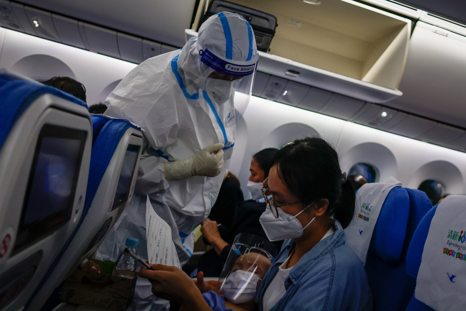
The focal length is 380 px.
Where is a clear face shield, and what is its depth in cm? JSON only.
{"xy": [228, 86], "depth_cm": 132.2}
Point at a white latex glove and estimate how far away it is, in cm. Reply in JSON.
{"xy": [197, 164], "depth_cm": 129.6}
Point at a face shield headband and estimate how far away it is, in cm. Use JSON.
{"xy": [226, 65], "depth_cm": 122.9}
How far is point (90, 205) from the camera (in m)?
0.836
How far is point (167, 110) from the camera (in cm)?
122.9
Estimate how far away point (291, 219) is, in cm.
125.5
